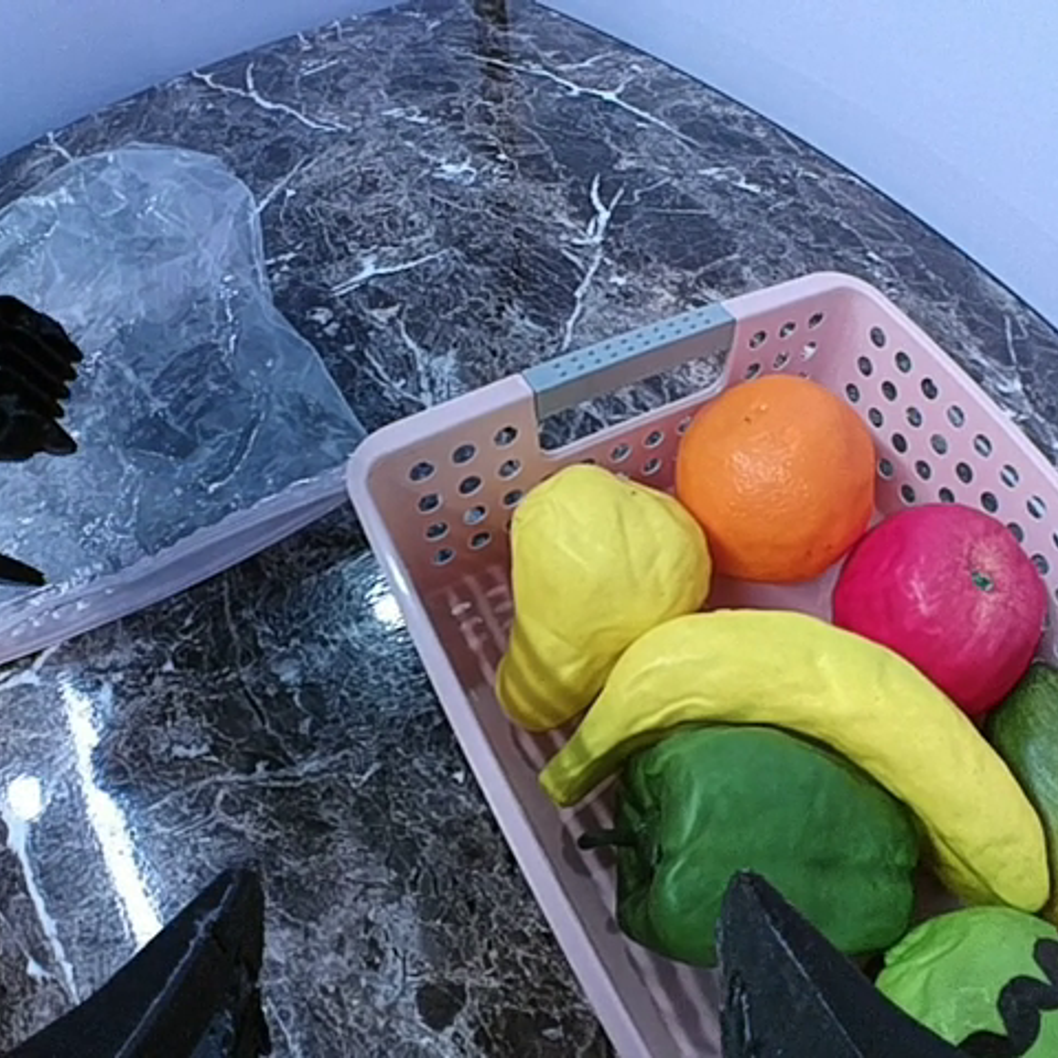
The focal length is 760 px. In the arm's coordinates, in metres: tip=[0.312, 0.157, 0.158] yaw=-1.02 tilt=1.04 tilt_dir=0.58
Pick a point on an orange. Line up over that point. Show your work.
Orange: at (776, 468)
Going straight down, the gripper lands at: (515, 950)
Error right in the image ≈ 0.088 m
Error up in the image ≈ 0.136 m
Image right, in the arm's axes = (cos(yaw), sin(yaw)) = (cos(-1.02), sin(-1.02)) = (0.523, -0.852)
Image up, in the arm's axes = (-sin(yaw), cos(yaw)) = (0.852, 0.523)
Move = error right × image right + error up × image up = 0.088 × (0.523, -0.852) + 0.136 × (0.852, 0.523) = (0.162, -0.004) m
Target = tip + move = (0.312, 0.157) + (0.162, -0.004) = (0.474, 0.153) m
Length of the move = √(0.162² + (-0.004)²) = 0.162 m
Lined up already (within 0.02 m)? 0.162 ≥ 0.02, so no
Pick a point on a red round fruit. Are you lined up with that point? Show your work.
Red round fruit: at (937, 585)
Going straight down, the gripper lands at: (515, 950)
Error right in the image ≈ 0.133 m
Error up in the image ≈ 0.090 m
Image right, in the arm's axes = (cos(yaw), sin(yaw)) = (cos(-1.02), sin(-1.02)) = (0.523, -0.852)
Image up, in the arm's axes = (-sin(yaw), cos(yaw)) = (0.852, 0.523)
Move = error right × image right + error up × image up = 0.133 × (0.523, -0.852) + 0.090 × (0.852, 0.523) = (0.146, -0.066) m
Target = tip + move = (0.312, 0.157) + (0.146, -0.066) = (0.458, 0.091) m
Length of the move = √(0.146² + (-0.066)²) = 0.160 m
Lined up (within 0.02 m)? 0.160 ≥ 0.02, so no
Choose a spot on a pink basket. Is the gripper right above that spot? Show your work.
Pink basket: at (437, 479)
Going straight down, the gripper lands at: (515, 950)
Error right in the image ≈ -0.022 m
Error up in the image ≈ 0.140 m
Image right, in the arm's axes = (cos(yaw), sin(yaw)) = (cos(-1.02), sin(-1.02)) = (0.523, -0.852)
Image up, in the arm's axes = (-sin(yaw), cos(yaw)) = (0.852, 0.523)
Move = error right × image right + error up × image up = -0.022 × (0.523, -0.852) + 0.140 × (0.852, 0.523) = (0.108, 0.092) m
Target = tip + move = (0.312, 0.157) + (0.108, 0.092) = (0.420, 0.249) m
Length of the move = √(0.108² + 0.092²) = 0.142 m
Lined up (within 0.02 m)? 0.142 ≥ 0.02, so no
